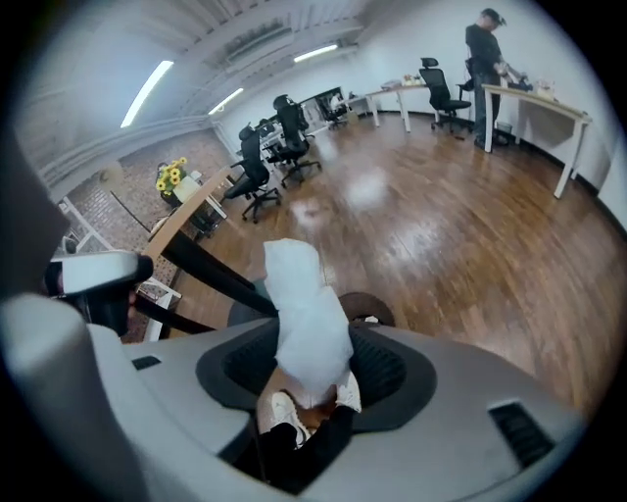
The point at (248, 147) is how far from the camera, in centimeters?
161.1 cm from the camera.
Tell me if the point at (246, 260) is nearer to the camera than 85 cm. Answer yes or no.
no
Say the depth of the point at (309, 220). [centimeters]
About 130.3 cm.
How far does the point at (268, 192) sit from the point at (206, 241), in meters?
It comes to 1.533 m.
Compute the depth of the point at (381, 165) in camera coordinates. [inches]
Depth: 55.1 in.
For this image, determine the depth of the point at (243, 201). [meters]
Looks like 2.707 m.
